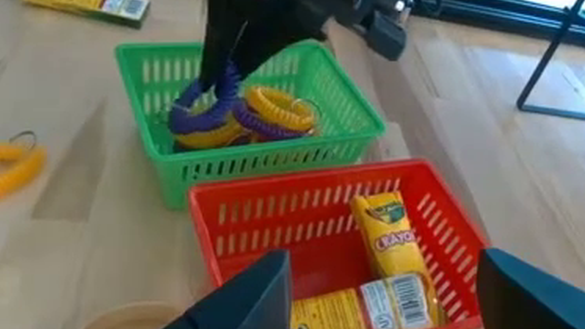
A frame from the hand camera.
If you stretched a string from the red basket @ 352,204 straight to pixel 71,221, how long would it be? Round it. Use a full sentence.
The distance of the red basket @ 352,204 from pixel 71,221 is about 0.16 metres.
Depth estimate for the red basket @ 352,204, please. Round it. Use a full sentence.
In camera coordinates, the red basket @ 352,204 has a depth of 0.31 metres.
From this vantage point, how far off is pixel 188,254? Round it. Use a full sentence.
Along the camera's viewing axis, pixel 188,254 is 0.30 metres out.
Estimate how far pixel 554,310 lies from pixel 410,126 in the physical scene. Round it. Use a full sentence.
Pixel 410,126 and pixel 554,310 sit about 0.38 metres from each other.
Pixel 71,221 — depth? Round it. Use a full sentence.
The depth of pixel 71,221 is 0.31 metres.
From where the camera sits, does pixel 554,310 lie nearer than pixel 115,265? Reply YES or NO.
YES
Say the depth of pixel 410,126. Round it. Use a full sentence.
Measured from the camera, pixel 410,126 is 0.44 metres away.
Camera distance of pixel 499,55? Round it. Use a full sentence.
The distance between the lens and pixel 499,55 is 0.59 metres.
